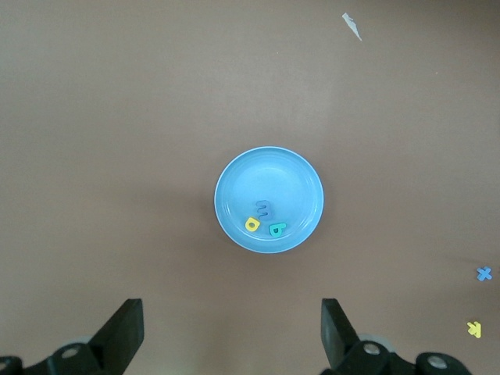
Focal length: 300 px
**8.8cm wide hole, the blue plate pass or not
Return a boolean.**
false

